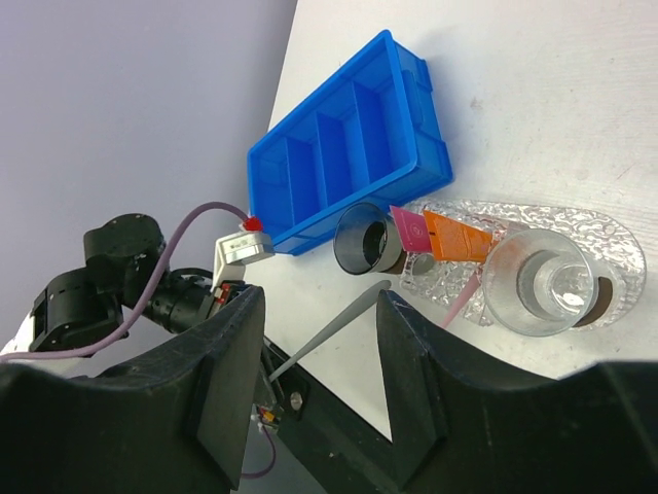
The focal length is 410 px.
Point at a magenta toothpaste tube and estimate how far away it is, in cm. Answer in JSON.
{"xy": [409, 228], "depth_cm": 36.5}
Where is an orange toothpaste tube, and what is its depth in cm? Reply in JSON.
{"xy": [459, 239], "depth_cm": 34.8}
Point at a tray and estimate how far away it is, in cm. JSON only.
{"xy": [609, 245], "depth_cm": 36.5}
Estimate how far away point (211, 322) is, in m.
0.106
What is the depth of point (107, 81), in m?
0.711
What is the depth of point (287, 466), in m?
0.679
